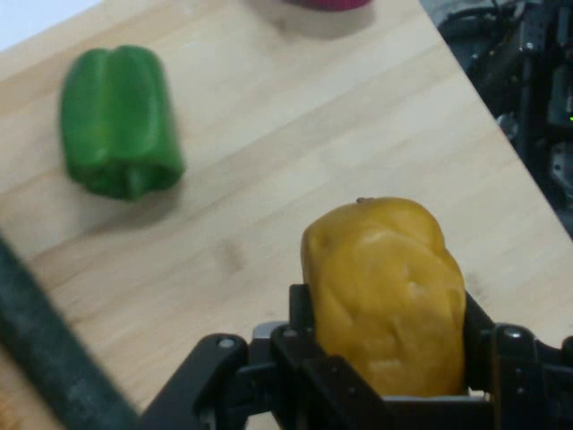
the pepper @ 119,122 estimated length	3.6 inches
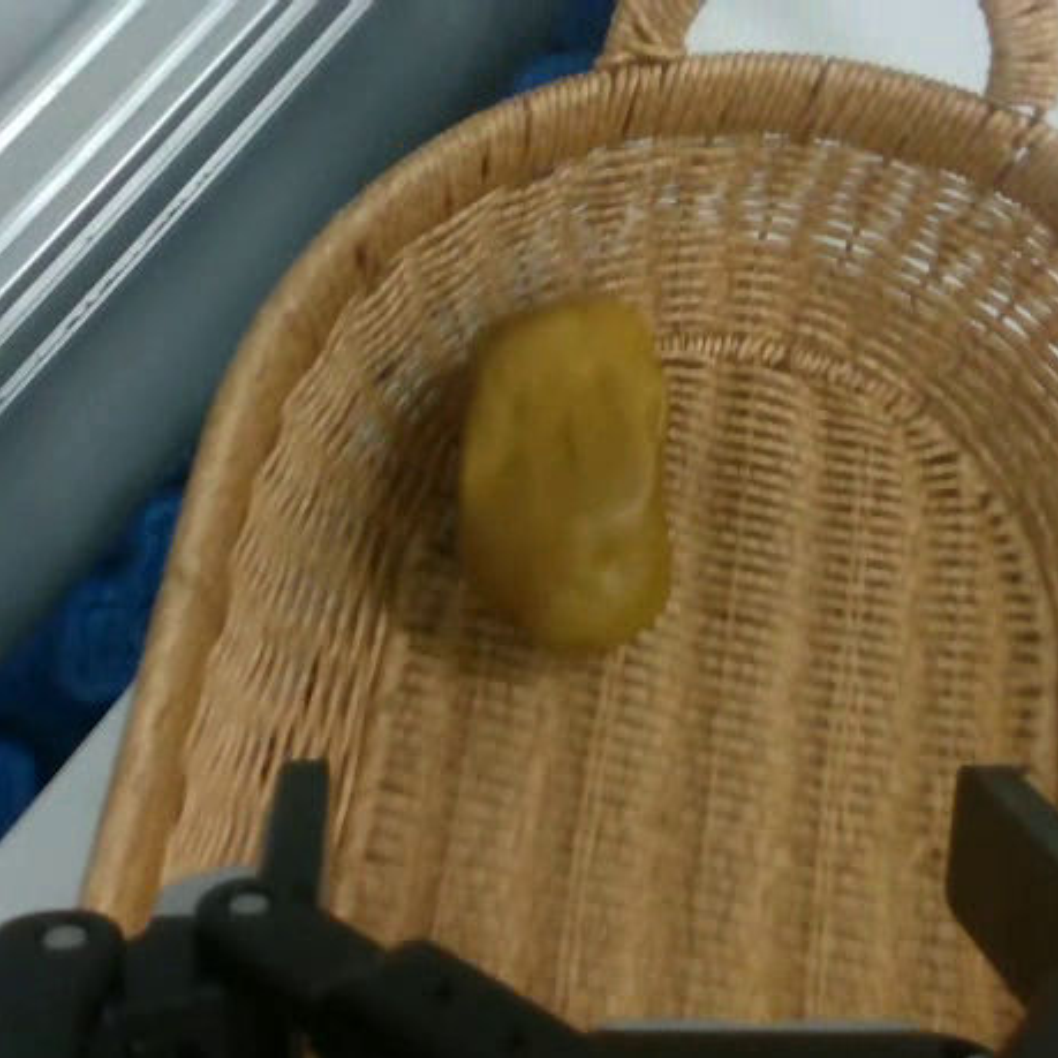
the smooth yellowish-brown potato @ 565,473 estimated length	3.6 inches
